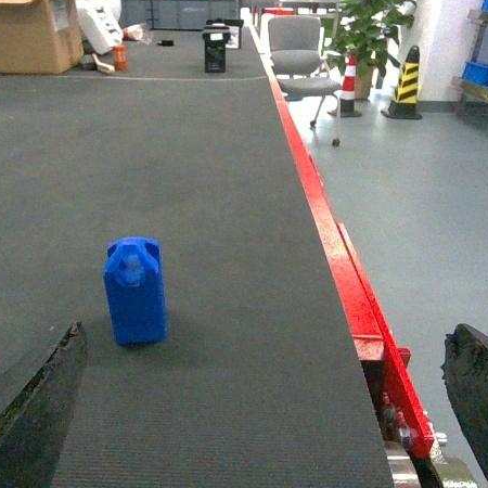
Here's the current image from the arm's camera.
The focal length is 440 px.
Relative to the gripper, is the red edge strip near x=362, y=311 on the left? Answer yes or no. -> no
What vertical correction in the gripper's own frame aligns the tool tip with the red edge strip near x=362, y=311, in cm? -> down by 22.2
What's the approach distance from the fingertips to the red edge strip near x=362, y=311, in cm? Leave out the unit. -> 27.6
